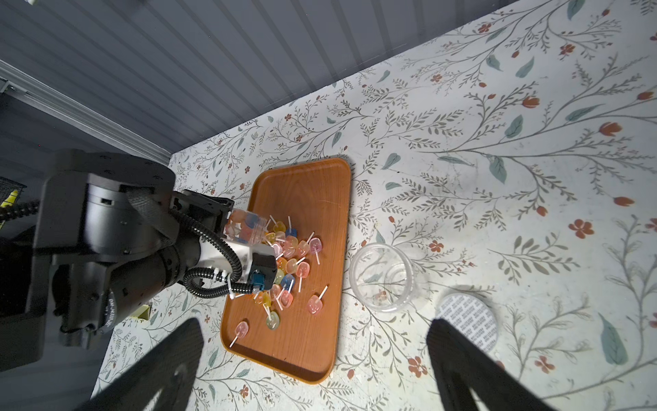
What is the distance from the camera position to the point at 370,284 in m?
0.302

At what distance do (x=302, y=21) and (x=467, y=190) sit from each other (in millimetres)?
355

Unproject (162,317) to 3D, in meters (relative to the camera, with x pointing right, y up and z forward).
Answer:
(-0.346, -0.238, 0.509)

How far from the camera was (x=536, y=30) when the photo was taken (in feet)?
0.984

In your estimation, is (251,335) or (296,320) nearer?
(296,320)

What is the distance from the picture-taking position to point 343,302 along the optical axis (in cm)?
31.3

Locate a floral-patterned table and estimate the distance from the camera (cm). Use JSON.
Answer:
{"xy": [498, 107], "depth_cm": 29.3}

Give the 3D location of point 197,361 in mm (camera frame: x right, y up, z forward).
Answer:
(-48, -59, 92)

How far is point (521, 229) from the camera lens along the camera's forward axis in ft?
0.792

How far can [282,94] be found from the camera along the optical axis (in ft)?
1.728

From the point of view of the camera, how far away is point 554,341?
20.4 cm

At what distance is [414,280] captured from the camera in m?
0.279

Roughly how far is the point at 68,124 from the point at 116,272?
0.717m

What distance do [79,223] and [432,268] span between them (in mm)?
318

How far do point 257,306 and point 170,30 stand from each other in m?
0.481

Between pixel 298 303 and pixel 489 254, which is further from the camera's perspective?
pixel 298 303

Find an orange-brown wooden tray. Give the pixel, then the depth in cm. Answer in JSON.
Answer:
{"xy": [305, 191], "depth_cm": 40.8}

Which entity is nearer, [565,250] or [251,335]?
[565,250]

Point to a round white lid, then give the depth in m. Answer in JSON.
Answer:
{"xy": [466, 320], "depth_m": 0.233}

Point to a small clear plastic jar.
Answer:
[249,228]

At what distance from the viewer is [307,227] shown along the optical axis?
382 mm
